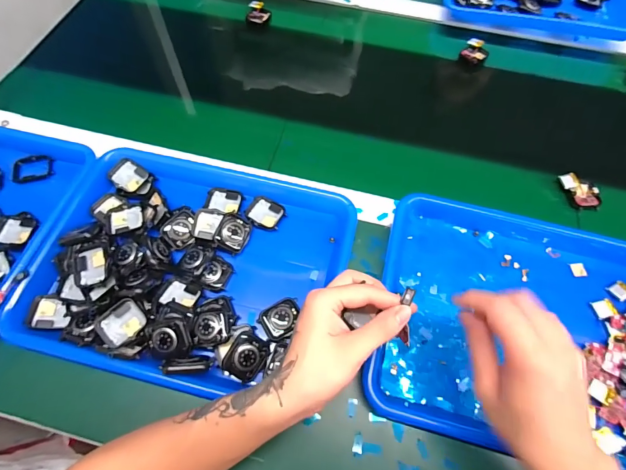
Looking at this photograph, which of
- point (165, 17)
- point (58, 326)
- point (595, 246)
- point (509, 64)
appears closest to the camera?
point (58, 326)

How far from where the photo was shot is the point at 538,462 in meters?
0.24

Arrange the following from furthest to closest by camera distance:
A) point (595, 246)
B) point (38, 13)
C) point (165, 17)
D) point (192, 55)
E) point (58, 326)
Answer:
point (38, 13) > point (192, 55) > point (165, 17) > point (595, 246) > point (58, 326)

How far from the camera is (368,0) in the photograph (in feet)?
2.09

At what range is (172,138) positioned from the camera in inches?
37.72

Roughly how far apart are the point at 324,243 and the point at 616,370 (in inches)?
12.75

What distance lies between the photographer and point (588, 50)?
616 mm

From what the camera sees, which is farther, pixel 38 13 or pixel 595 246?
pixel 38 13

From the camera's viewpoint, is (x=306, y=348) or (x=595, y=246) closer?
(x=306, y=348)

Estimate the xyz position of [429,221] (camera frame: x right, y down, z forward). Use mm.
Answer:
(145, -17, 436)

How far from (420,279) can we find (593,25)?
55.6 cm

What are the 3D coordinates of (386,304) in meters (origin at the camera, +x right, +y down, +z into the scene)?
(0.060, 0.057, 0.287)

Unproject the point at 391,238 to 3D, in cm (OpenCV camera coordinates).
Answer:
(9.1, 0.4, 40.3)

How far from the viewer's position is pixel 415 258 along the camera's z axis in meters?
0.41

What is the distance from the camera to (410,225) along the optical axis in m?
0.43

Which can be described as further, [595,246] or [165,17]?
[165,17]

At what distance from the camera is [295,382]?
0.859 ft

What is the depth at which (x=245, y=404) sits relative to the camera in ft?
0.87

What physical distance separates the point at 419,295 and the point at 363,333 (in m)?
0.15

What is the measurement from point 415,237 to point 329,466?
259 millimetres

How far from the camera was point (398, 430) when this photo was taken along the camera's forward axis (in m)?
0.34

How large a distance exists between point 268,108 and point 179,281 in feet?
2.52

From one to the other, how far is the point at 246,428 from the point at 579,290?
1.292 feet
